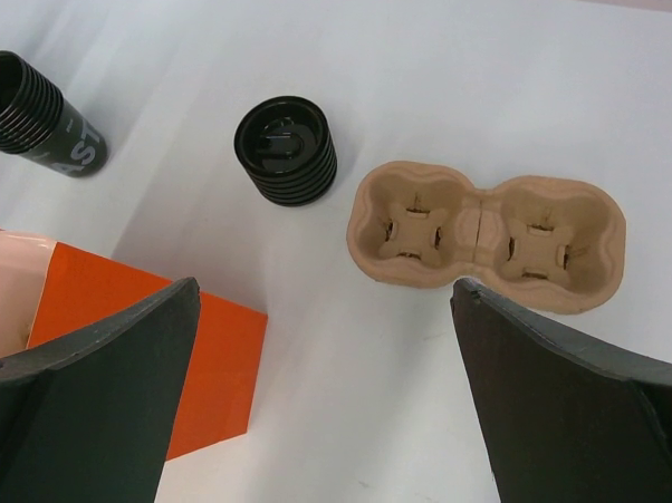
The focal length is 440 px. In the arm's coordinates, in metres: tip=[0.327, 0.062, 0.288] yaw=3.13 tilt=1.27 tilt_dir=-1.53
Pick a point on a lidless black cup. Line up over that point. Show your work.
Lidless black cup: pixel (18, 113)
Where the gripper would land: (383, 363)
Offset right in the image ~ -0.323 m
Offset up in the image ~ 0.223 m
Image right, in the arm's axes = (cos(yaw), sin(yaw)) = (cos(3.13), sin(3.13)) = (-1.000, 0.012)
Image up, in the arm's axes = (-sin(yaw), cos(yaw)) = (-0.012, -1.000)
Move = offset right * image right + offset up * image up = -0.323 * (-1.000, 0.012) + 0.223 * (-0.012, -1.000) = (0.320, -0.227) m
Goal = tip + move = (0.327, 0.062) + (0.320, -0.227) = (0.647, -0.165) m
Length of the move = sqrt(0.320**2 + (-0.227)**2) = 0.392 m
Lined up before the move (within 0.02 m)? 0.392 >= 0.02, so no
